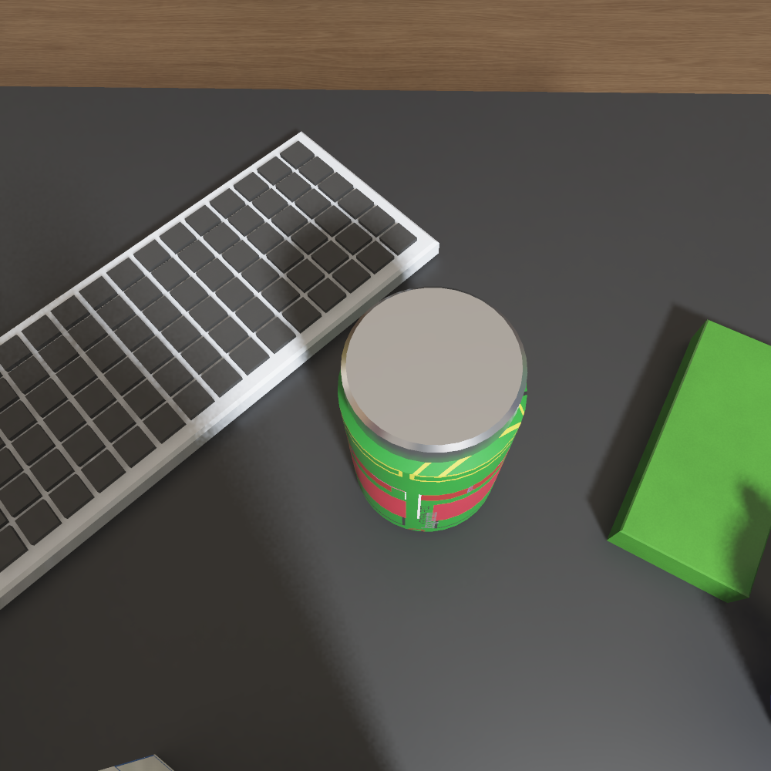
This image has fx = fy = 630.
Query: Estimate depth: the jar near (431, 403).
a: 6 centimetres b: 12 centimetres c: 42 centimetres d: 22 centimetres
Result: d
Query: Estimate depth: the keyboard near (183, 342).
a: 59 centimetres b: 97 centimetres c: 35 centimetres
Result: c
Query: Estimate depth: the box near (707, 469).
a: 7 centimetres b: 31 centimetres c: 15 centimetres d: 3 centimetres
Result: b
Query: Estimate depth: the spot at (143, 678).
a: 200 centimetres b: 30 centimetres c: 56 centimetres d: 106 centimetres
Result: b
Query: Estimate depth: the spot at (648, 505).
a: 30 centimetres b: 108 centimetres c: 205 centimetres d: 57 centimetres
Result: a
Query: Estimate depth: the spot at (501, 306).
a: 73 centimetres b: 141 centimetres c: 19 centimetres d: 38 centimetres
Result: d
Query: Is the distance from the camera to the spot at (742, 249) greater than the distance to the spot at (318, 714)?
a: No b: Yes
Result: b
